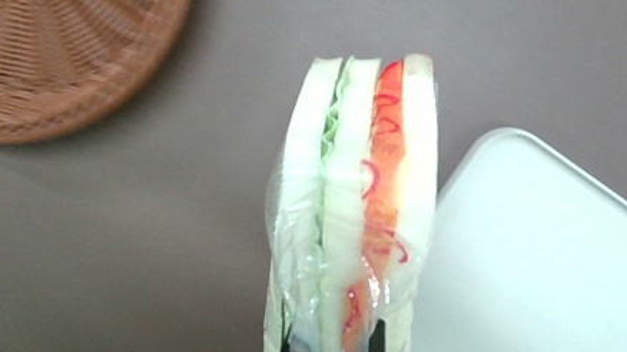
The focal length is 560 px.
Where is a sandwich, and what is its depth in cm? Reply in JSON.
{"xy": [350, 205], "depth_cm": 16.8}
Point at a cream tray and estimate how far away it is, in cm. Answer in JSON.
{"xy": [607, 319], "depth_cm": 45.9}
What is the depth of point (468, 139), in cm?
44.6
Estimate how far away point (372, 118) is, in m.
0.193
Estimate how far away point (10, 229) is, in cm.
45.8
